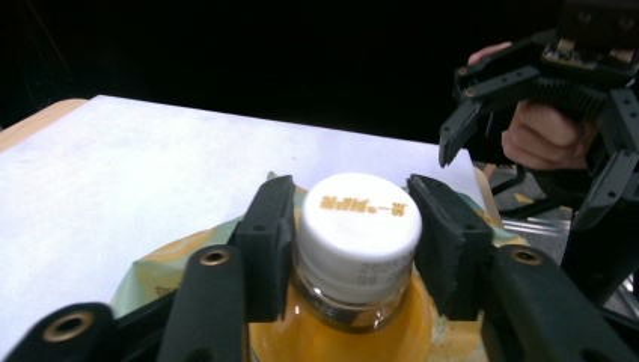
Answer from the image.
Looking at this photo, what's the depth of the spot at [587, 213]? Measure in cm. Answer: It's 15.1 centimetres away.
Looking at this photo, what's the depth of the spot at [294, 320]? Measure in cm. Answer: It's 8.9 centimetres away.
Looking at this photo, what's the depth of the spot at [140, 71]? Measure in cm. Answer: It's 114.4 centimetres away.
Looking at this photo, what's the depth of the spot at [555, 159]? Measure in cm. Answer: It's 23.8 centimetres away.
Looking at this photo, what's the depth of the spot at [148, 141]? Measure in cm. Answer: It's 38.0 centimetres away.
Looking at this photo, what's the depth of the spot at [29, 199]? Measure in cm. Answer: It's 29.2 centimetres away.
